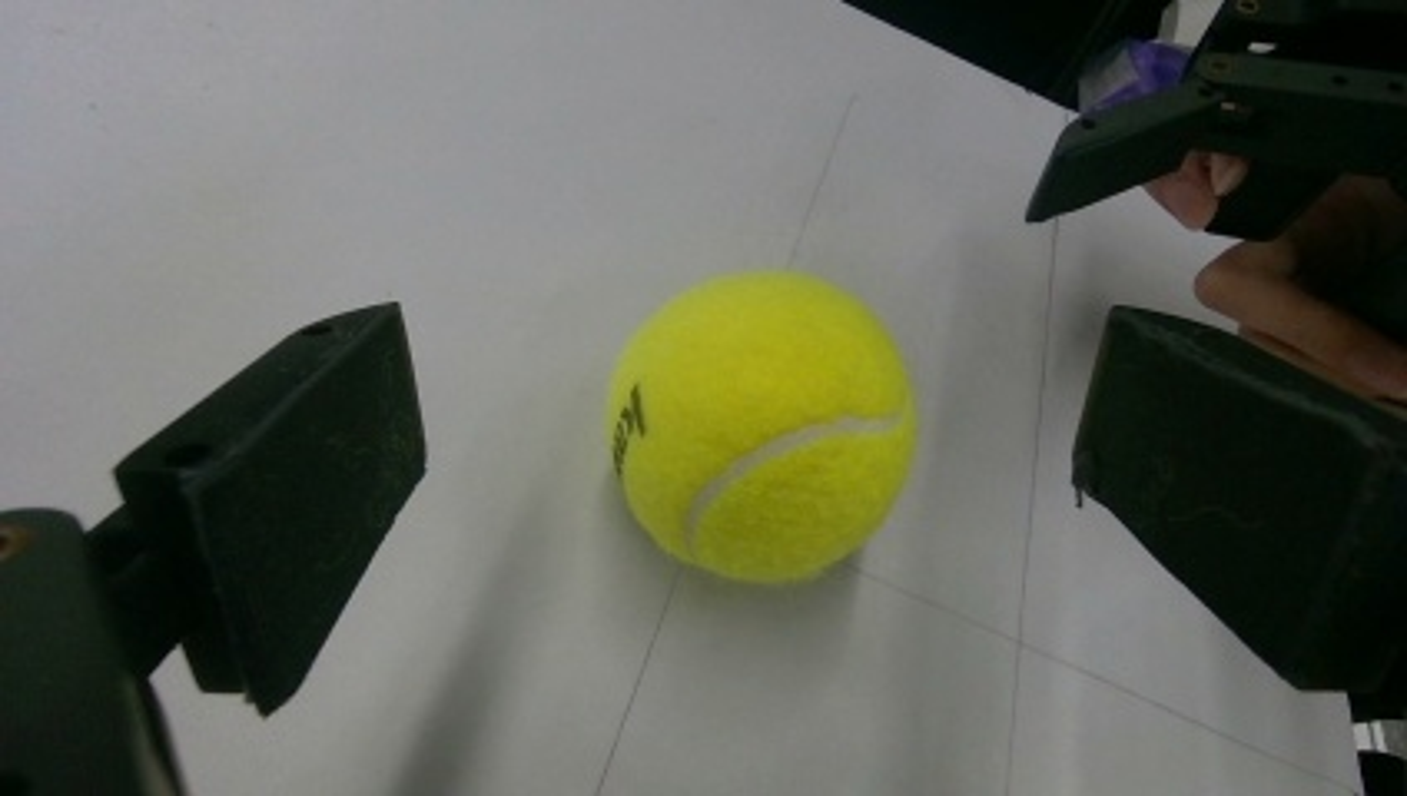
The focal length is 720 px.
Query: In the real world, how wide is the ball seen at (764,429)? Round it.
Result: 0.06m
Query: What distance separates the ball seen at (764,429) from the camera? Round it.
Result: 0.13m
